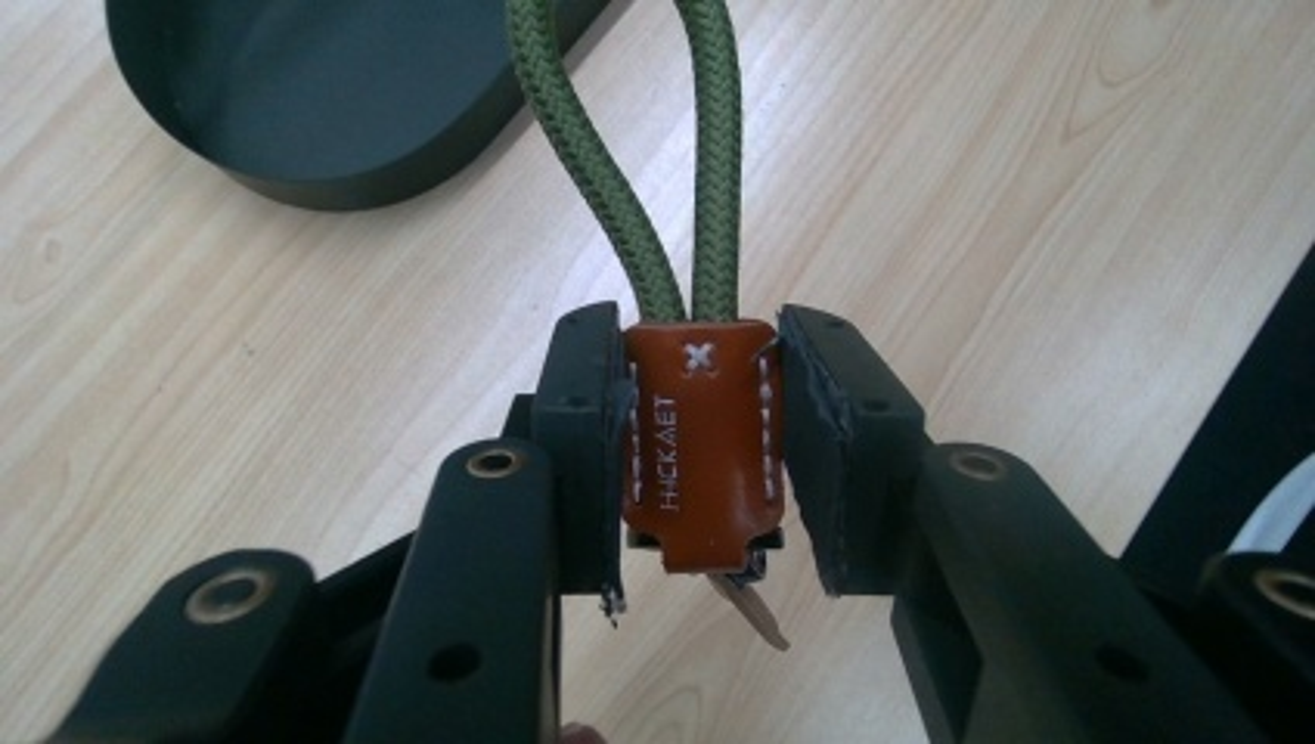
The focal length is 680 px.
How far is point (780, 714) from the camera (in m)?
0.237
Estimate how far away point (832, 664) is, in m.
0.239
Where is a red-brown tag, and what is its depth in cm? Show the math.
Position in the image: (705, 494)
Endpoints: (704, 323), (704, 571)
Span in the image = 571 − 323 = 248 px
True span ≈ 3.8 cm
Depth = focal length × true span / span in the image = 680 × 3.8 / 248 = 10.4 cm
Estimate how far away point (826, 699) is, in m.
0.238
